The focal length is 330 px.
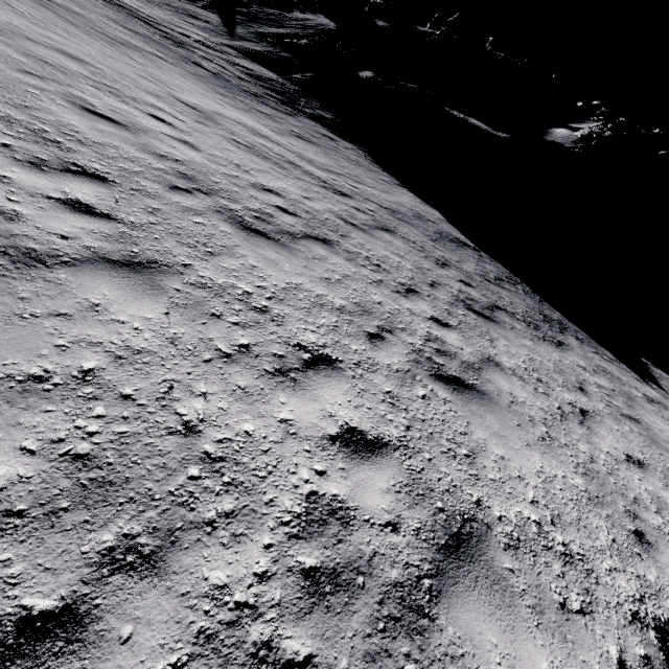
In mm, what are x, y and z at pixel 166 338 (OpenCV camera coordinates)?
(-1508, 33, 3006)

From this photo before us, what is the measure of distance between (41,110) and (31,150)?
181 cm

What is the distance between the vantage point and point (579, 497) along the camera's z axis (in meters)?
4.21

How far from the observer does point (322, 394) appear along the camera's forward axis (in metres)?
3.42

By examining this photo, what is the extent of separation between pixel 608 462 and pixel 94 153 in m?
9.47

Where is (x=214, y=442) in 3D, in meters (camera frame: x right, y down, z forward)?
(-0.88, 0.79, 2.45)

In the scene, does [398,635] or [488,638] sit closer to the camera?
[398,635]

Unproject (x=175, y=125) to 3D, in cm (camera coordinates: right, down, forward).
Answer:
(-399, -523, 838)

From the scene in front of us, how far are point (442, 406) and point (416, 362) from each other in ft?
2.64

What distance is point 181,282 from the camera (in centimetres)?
373

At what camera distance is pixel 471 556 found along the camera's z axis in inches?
109

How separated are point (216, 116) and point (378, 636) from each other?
13.9 metres

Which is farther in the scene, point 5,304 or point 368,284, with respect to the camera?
point 368,284

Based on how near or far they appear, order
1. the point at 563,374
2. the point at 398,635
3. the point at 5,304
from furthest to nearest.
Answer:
the point at 563,374, the point at 5,304, the point at 398,635

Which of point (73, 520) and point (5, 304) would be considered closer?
point (73, 520)

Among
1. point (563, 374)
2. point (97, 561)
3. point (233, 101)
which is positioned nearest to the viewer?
point (97, 561)

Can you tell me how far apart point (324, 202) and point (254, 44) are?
2499cm

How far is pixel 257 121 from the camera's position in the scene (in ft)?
46.3

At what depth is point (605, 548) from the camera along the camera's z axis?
3680 mm

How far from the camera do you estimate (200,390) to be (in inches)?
108

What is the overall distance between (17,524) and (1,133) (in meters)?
5.22

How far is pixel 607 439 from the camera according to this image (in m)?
6.10

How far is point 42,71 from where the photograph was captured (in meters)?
6.77
